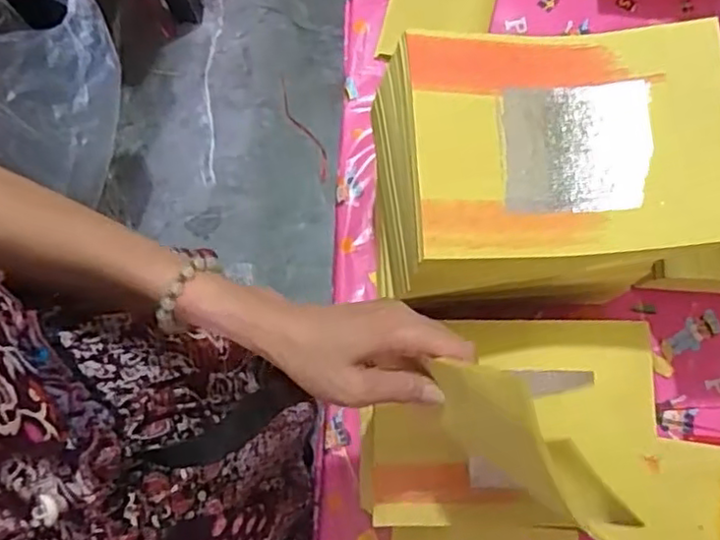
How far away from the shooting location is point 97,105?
1125mm

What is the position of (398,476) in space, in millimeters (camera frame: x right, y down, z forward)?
(33, 163, 519)

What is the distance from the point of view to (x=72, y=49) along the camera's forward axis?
1.07 meters

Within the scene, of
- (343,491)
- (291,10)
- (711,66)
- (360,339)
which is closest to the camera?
(360,339)

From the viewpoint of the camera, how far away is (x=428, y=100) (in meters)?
0.43

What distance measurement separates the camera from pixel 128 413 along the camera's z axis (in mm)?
425

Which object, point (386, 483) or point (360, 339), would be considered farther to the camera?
point (386, 483)

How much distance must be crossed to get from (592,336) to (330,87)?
110.1 centimetres

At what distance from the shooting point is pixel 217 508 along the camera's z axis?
1.493 ft

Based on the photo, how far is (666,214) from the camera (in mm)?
425

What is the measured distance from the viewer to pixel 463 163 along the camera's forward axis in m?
0.43

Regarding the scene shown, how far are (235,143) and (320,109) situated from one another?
0.21 meters

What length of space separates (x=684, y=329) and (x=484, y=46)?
378mm

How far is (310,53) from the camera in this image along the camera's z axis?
1.50 m

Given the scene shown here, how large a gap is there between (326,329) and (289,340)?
0.02m

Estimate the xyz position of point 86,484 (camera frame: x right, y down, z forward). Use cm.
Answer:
(-12.7, 10.0, 32.0)

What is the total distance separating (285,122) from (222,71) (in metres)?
0.19

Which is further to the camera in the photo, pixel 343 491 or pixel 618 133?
pixel 343 491

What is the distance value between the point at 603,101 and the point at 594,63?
29 mm

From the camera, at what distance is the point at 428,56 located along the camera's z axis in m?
0.43

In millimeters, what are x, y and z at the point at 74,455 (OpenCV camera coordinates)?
(-133, 87, 320)

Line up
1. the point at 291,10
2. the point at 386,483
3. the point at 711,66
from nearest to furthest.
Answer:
the point at 711,66 → the point at 386,483 → the point at 291,10

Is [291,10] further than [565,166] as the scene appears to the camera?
Yes
